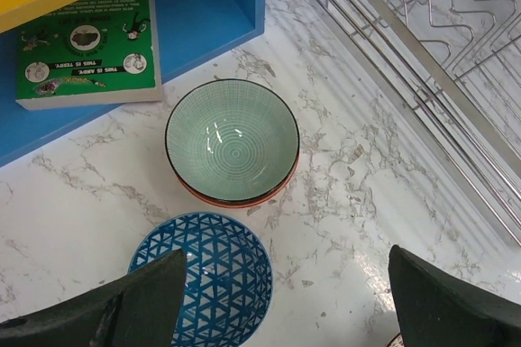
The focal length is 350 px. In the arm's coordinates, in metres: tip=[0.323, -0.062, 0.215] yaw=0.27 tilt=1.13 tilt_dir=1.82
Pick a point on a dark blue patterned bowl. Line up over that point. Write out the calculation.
Dark blue patterned bowl: at (229, 276)
Going straight down, the gripper lands at: (277, 282)
Gap right in the picture ≈ -0.045 m
Gap up in the picture ≈ 0.005 m
Picture right, in the arm's axes = (cos(yaw), sin(yaw)) = (cos(0.27), sin(0.27)) = (0.964, 0.267)
Picture up, in the arm's axes = (-sin(yaw), cos(yaw)) = (-0.267, 0.964)
Move = gap right · picture right + gap up · picture up = -0.045 · (0.964, 0.267) + 0.005 · (-0.267, 0.964) = (-0.045, -0.007) m
Goal = tip + move = (0.323, -0.062) + (-0.045, -0.007) = (0.278, -0.069) m
Length of the move = √((-0.045)² + (-0.007)²) = 0.046 m
Already lined up (within 0.02 m)? 0.046 ≥ 0.02, so no
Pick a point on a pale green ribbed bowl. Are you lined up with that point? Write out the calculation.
Pale green ribbed bowl: at (232, 132)
Going straight down, the gripper lands at: (277, 282)
Gap right in the picture ≈ -0.046 m
Gap up in the picture ≈ 0.142 m
Picture right, in the arm's axes = (cos(yaw), sin(yaw)) = (cos(0.27), sin(0.27)) = (0.964, 0.267)
Picture up, in the arm's axes = (-sin(yaw), cos(yaw)) = (-0.267, 0.964)
Move = gap right · picture right + gap up · picture up = -0.046 · (0.964, 0.267) + 0.142 · (-0.267, 0.964) = (-0.082, 0.125) m
Goal = tip + move = (0.323, -0.062) + (-0.082, 0.125) = (0.241, 0.063) m
Length of the move = √((-0.082)² + 0.125²) = 0.149 m
Lined up (within 0.02 m)? 0.149 ≥ 0.02, so no
